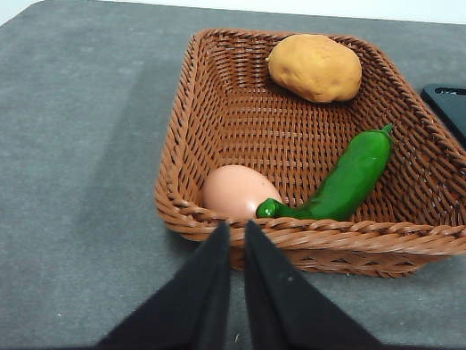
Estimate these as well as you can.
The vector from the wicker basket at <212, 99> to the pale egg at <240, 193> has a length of 15 cm.
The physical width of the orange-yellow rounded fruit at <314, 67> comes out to 6 cm.
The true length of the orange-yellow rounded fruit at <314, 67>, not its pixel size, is 9 cm.
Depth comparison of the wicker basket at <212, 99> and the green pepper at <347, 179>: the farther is the wicker basket.
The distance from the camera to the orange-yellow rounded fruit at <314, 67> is 38 cm.
